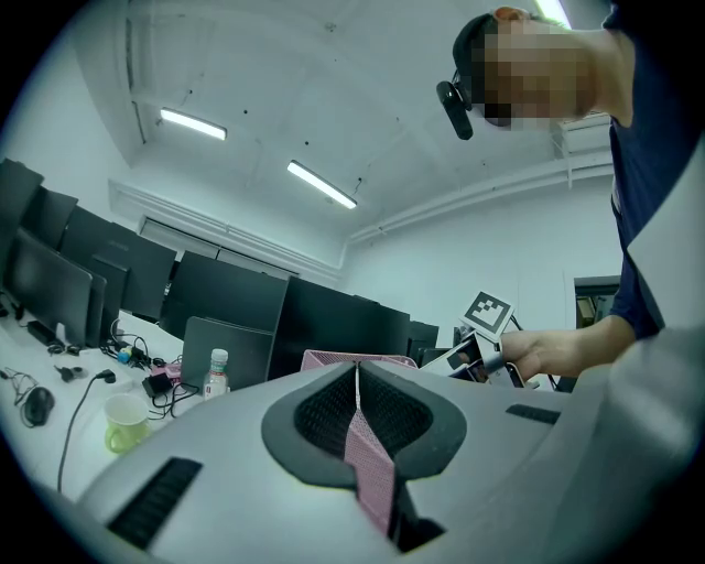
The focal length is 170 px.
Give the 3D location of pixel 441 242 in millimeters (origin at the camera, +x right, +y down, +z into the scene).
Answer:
(1326, -576, 2320)

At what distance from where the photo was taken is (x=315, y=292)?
0.437 m

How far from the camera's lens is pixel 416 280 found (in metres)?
2.464

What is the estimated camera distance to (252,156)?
2173 mm

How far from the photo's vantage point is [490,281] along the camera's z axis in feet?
5.397

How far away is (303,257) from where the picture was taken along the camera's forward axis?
3.106 metres

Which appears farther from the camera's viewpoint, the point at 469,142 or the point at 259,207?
the point at 259,207

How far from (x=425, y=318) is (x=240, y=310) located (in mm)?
2176

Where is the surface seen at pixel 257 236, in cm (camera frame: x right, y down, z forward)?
(-163.4, -75.6, 253.6)

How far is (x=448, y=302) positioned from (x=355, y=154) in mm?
2496

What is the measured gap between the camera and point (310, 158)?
2268mm

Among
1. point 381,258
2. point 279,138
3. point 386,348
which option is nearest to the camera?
point 386,348

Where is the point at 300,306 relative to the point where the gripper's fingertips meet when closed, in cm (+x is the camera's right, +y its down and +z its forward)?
(-14.3, 1.3, 29.6)

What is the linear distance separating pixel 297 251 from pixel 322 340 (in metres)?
2.829

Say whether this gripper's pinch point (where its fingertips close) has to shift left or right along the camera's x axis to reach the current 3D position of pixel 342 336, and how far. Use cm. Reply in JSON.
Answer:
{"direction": "left", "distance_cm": 4.2}

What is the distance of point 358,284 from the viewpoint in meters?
3.441

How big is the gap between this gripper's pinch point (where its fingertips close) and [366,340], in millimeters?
442

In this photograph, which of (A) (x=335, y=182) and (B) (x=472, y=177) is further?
(A) (x=335, y=182)

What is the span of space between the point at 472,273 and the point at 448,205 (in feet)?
3.216

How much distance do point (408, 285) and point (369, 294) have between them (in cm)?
81.7

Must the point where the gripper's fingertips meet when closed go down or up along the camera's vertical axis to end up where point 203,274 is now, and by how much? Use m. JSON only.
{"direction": "up", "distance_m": 0.079}

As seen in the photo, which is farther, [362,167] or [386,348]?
[362,167]

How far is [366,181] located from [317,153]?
0.910 meters

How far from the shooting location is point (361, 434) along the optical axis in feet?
0.673

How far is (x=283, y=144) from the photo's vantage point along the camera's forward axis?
2038 millimetres

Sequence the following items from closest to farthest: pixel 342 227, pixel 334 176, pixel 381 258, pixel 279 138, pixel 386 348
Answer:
pixel 386 348, pixel 279 138, pixel 334 176, pixel 381 258, pixel 342 227

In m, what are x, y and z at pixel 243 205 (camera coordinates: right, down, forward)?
(-2.060, -1.418, 2.634)
